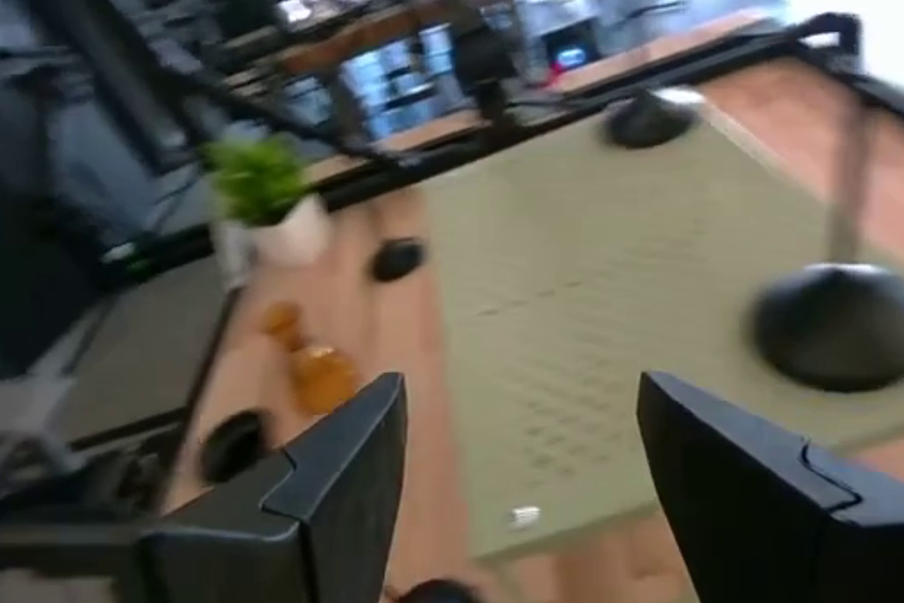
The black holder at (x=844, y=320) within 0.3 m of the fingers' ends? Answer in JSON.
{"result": true}
